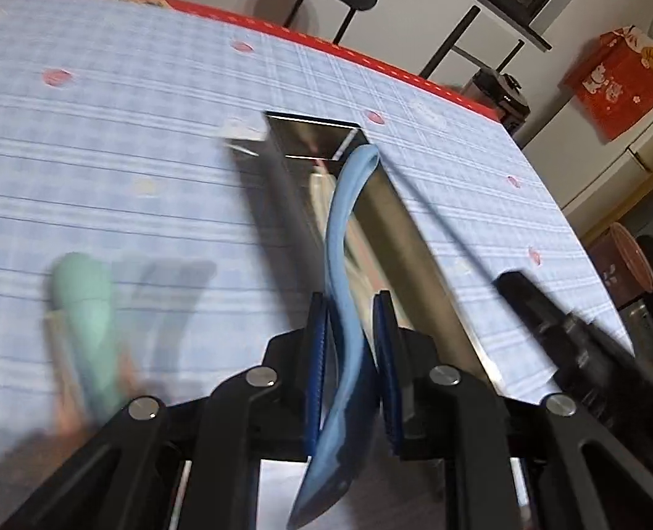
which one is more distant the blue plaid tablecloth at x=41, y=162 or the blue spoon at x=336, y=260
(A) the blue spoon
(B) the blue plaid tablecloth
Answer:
(B)
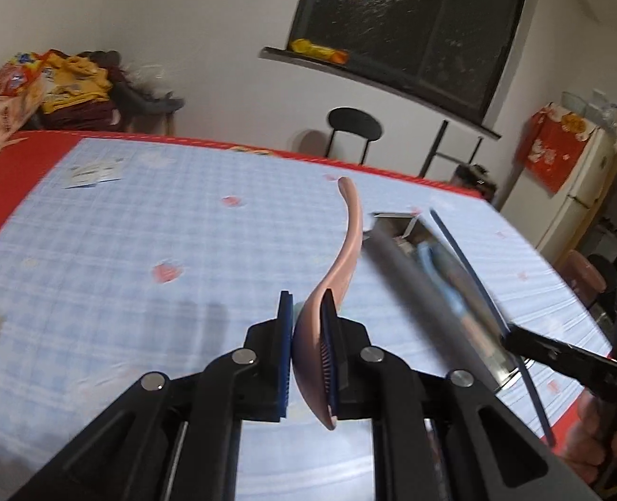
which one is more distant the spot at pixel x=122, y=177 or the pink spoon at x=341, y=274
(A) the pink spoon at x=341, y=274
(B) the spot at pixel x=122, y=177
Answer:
(B)
